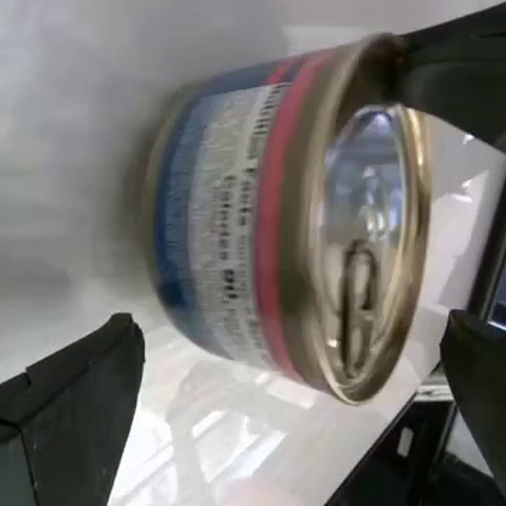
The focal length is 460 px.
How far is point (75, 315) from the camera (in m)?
0.12
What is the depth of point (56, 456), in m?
0.07
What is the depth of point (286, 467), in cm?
29.7
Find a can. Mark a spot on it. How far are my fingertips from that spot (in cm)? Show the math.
Where the fingertips would meet: at (292, 337), depth ≈ 11.0 cm
Can: at (288, 196), depth ≈ 9.2 cm
Ahead = object depth − fingertip depth = 9.2 − 11.0 = -1.8 cm
Right of the fingertips ≈ -0.2 cm
Down from the fingertips ≈ -3.2 cm
Total distance = √(ahead² + right² + down²) = √((-1.8)² + (-0.2)² + (-3.2)²) = 3.7 cm
